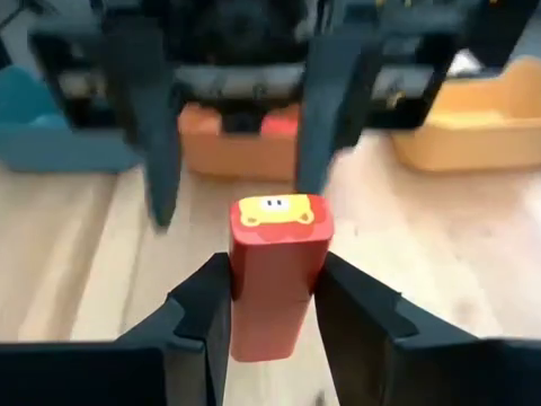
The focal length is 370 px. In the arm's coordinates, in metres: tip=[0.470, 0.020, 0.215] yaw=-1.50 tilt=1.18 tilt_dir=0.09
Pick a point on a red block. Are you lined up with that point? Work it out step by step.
Red block: pixel (281, 224)
Where the gripper would land if lowered straight down: (271, 267)
Error right in the image ≈ 0.001 m
Error up in the image ≈ -0.008 m (measured in the arm's xy plane; from this camera angle, the point appears above the landing spot)
Image right, in the arm's axes = (cos(yaw), sin(yaw)) = (cos(-1.50), sin(-1.50)) = (0.071, -0.997)
Image up, in the arm's axes = (-sin(yaw), cos(yaw)) = (0.997, 0.071)
Move = error right · image right + error up · image up = 0.001 · (0.071, -0.997) + (-0.008) · (0.997, 0.071) = (-0.008, -0.002) m
Target = tip + move = (0.470, 0.020) + (-0.008, -0.002) = (0.462, 0.018) m
Distance to move = √((-0.008)² + (-0.002)²) = 0.008 m
Lined up (within 0.02 m)? 0.008 < 0.02, so yes
